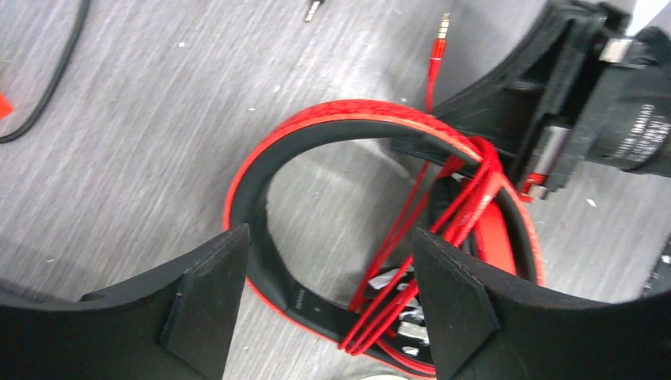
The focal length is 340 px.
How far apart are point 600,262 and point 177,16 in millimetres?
388

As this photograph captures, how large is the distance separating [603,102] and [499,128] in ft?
0.172

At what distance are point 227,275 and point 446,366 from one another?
73mm

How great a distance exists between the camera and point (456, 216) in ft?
0.558

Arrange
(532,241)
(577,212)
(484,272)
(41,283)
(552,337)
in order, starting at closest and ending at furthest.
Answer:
(552,337)
(484,272)
(532,241)
(41,283)
(577,212)

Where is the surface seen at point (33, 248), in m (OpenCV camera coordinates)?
(-0.181, 0.034, 0.203)

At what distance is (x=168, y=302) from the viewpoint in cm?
7.6

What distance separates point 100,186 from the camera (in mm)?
209

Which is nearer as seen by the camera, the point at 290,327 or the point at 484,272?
the point at 484,272

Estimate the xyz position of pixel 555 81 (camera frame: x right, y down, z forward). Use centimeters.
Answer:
(10.8, -5.5, 16.7)

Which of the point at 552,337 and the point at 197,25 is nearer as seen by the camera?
the point at 552,337

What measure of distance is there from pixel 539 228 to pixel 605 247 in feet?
0.246

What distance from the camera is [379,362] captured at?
0.848ft

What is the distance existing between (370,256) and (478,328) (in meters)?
0.175

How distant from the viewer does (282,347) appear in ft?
0.794

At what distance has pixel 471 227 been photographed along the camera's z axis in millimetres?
167

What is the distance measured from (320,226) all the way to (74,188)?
0.154m

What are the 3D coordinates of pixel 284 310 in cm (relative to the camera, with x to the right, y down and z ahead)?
(-3.2, 7.6, 21.8)

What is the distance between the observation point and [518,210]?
17.2 cm

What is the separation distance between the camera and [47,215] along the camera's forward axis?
0.203m

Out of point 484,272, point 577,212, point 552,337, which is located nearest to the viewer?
point 552,337

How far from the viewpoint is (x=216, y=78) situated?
22.0 centimetres

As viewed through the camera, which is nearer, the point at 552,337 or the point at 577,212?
the point at 552,337
